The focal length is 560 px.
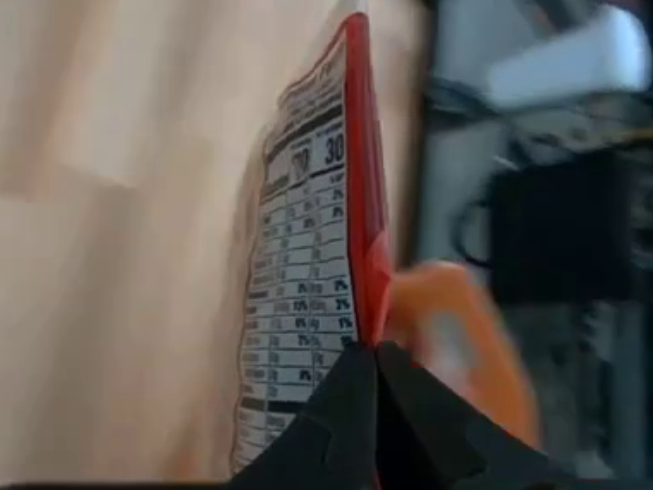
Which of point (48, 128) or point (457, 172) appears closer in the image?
point (48, 128)

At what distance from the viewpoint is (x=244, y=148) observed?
0.356 m

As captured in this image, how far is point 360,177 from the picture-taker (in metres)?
0.126

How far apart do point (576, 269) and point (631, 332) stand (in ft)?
2.637

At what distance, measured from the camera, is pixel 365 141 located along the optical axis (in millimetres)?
129

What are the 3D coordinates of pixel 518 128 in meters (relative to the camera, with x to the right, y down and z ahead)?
(0.946, -0.575, 2.780)

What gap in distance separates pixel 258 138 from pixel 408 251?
0.598 feet

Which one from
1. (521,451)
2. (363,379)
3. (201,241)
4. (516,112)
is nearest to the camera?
(521,451)

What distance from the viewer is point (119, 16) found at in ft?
0.967

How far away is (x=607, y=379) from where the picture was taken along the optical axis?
265.3 cm

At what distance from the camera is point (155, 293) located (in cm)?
29.7

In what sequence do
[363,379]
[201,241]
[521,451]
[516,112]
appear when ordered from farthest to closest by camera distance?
[516,112], [201,241], [363,379], [521,451]

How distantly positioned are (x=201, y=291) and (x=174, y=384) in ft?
0.179

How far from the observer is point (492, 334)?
35.3 centimetres

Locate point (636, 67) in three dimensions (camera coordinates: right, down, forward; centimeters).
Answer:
(128.5, -73.1, 233.2)

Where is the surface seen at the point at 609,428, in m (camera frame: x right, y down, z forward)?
(1.338, 0.871, 2.592)

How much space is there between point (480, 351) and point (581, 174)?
196.7 centimetres

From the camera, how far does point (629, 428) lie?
2.546 metres

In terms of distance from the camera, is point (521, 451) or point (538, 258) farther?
point (538, 258)

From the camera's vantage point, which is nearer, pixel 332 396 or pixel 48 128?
pixel 332 396

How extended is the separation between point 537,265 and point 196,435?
2.092 metres

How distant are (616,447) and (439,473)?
9.785 ft

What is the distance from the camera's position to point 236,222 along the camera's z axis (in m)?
0.346
